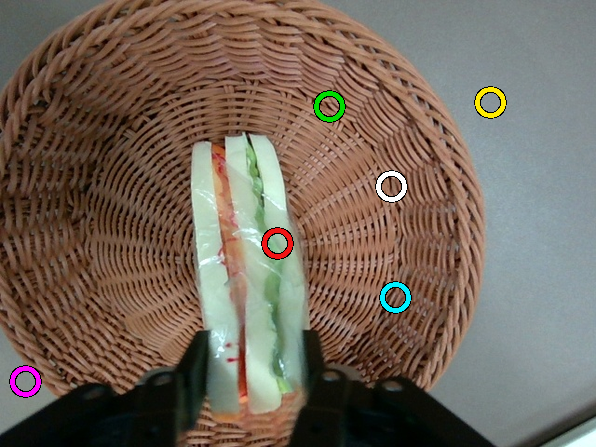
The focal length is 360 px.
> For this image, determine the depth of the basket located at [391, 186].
Approximately 23.4cm.
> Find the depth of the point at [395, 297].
Looks like 25.1cm.
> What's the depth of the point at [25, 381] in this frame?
Estimated at 30.3cm.
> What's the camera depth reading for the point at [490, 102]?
Somewhere near 22.5cm.
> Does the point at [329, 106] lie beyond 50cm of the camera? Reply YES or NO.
NO
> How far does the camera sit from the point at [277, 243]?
I'd say 16.7cm.
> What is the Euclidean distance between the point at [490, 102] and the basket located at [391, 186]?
About 8.0cm apart.
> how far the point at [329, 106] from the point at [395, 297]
Best guess: 13.5cm.
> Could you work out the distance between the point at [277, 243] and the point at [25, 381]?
It comes to 28.6cm.
